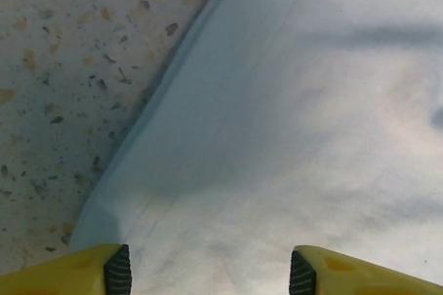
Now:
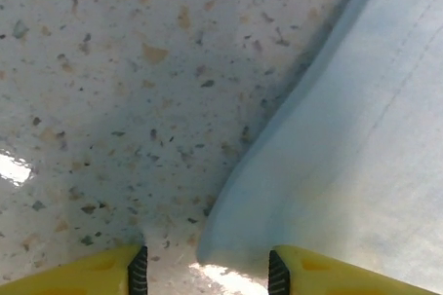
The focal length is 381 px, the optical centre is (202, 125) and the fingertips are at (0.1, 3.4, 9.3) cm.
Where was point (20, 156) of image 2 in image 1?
out of view
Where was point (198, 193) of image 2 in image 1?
[54, 222]
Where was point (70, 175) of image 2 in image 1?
out of view
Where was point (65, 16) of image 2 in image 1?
out of view
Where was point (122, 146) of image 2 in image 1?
out of view
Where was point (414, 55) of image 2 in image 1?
[235, 89]
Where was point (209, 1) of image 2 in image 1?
[53, 45]
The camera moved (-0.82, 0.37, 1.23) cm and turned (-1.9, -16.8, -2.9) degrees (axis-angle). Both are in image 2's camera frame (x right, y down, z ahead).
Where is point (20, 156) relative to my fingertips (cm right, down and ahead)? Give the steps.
In image 1: out of view, so can't triangulate
Estimated depth ≈ 8.5 cm
Right of the camera = (x - centre x) * depth / focal length = (20 - 202) * 8.5 / 381 = -4.1 cm
Down from the camera = (y - centre y) * depth / focal length = (156 - 125) * 8.5 / 381 = 0.7 cm
Offset = (right, down, depth) - fingertips = (-4.1, 0.7, 8.5) - (0.1, 3.4, 9.3) = (-4.2, -2.7, -0.8) cm
Between the fingers? no
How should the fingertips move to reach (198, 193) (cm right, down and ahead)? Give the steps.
In image 1: (54, 222)
Lens distortion: small
With the camera's turn undone = (54, 222) rotated by (1.9, 16.8, 2.9) degrees = (169, 198)
Shift in x = 169 - 198 = -29 px
Pixels from centre = 169 - 202 = -33 px
Depth = (focal length * move right - pixels from centre * move ahead) / shift = (381 * (-0.82) - (-33) * 1.23) / (-29) = (-312.42 - (-40.59)) / (-29) = -271.83 / (-29) = 9.4 cm
Right of the camera = (x - centre x) * depth / focal length = (198 - 202) * 9.4 / 381 = -0.1 cm
Down from the camera = (y - centre y) * depth / focal length = (193 - 125) * 9.4 / 381 = 1.7 cm
Offset = (right, down, depth) - fingertips = (-0.1, 1.7, 9.4) - (0.1, 3.4, 9.3) = (-0.2, -1.7, 0.1) cm
Between the fingers? maybe
